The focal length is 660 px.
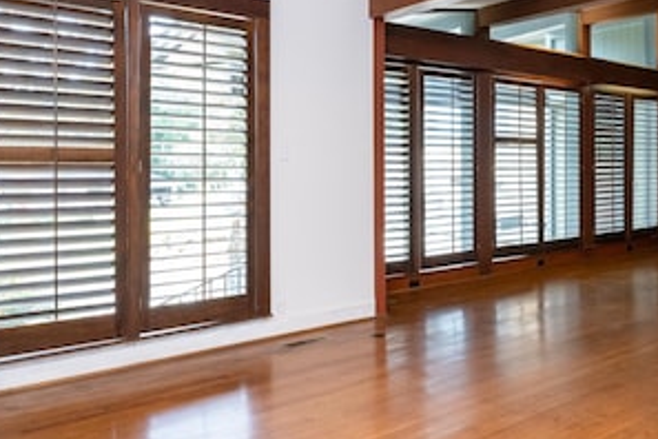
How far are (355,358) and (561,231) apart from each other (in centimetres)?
410

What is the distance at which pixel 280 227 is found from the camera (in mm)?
4718

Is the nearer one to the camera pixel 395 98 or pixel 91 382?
pixel 91 382

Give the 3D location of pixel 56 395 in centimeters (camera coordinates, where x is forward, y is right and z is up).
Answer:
(376, -137, -89)

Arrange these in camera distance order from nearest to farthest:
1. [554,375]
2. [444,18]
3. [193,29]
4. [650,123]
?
1. [554,375]
2. [193,29]
3. [444,18]
4. [650,123]

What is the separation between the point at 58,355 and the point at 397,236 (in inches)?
115

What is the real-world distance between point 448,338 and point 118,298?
6.84 ft

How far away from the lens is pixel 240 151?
4.48 meters

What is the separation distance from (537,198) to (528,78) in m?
1.31

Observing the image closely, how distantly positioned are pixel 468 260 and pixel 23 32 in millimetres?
4293

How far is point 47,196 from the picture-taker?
12.6 ft

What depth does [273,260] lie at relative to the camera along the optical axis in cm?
471

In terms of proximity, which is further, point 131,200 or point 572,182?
point 572,182

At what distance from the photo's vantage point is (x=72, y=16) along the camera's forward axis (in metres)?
3.83

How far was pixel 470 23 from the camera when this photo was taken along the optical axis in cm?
645

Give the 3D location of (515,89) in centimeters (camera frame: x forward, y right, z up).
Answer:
(664, 199, 138)

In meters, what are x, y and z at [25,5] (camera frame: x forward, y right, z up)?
(3.71, -1.59, 1.16)

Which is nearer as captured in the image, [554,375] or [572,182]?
[554,375]

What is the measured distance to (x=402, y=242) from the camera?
596cm

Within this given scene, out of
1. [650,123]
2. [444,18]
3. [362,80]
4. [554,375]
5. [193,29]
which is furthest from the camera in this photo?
[650,123]

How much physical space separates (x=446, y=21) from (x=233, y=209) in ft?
10.5

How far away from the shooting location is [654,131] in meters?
8.43

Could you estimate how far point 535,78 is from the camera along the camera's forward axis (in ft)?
22.1
